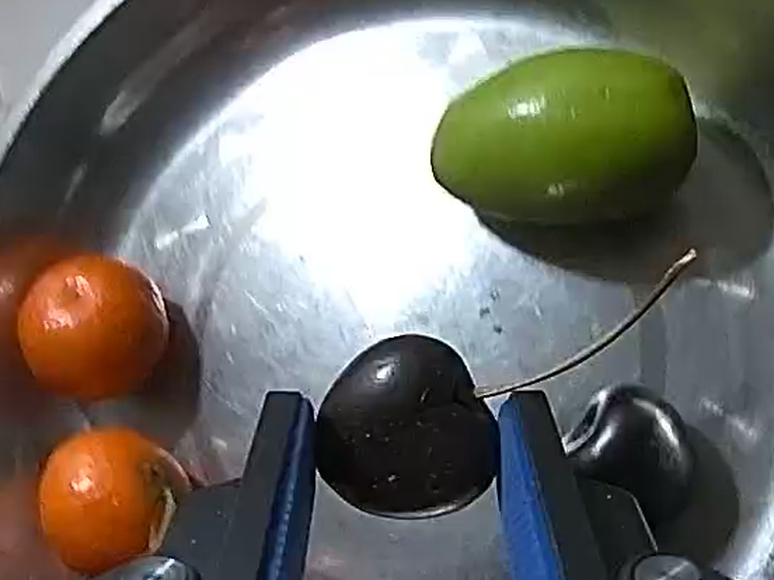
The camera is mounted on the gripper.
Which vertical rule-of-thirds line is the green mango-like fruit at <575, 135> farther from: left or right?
left
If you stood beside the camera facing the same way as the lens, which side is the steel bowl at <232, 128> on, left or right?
left
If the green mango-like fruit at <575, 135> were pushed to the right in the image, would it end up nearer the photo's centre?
no
